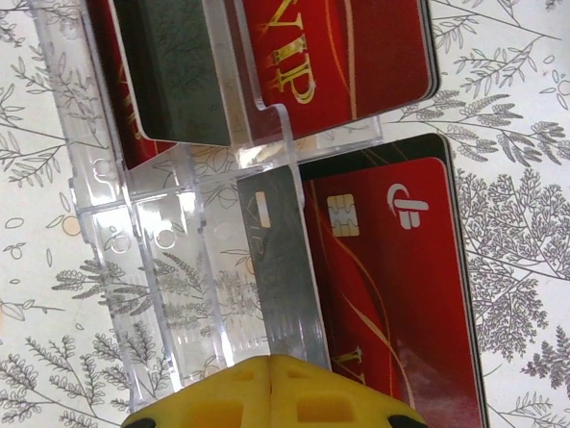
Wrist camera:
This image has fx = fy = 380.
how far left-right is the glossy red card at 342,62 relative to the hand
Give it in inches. 0.7in right
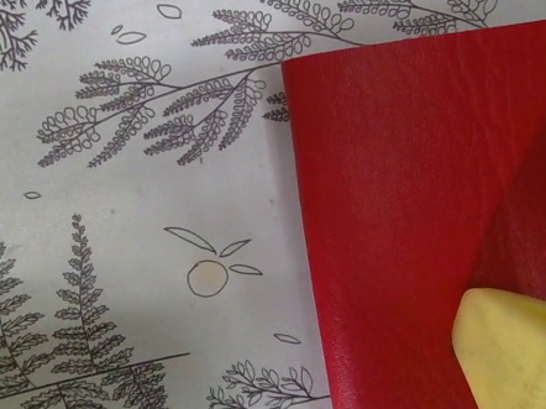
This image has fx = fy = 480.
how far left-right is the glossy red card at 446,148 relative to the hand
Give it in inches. 1.8in right
